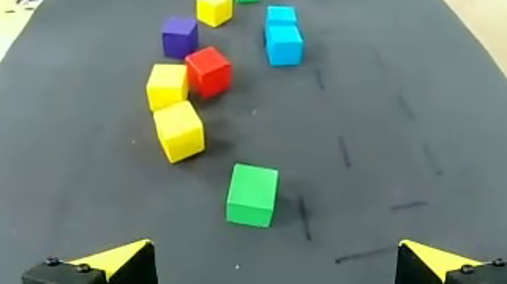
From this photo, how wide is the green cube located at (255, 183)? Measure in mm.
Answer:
~29 mm
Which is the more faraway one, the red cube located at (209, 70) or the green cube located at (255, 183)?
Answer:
the red cube
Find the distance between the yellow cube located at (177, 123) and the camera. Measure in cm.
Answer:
~23.4 cm
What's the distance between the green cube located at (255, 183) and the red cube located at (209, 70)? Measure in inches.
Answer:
~4.6 in
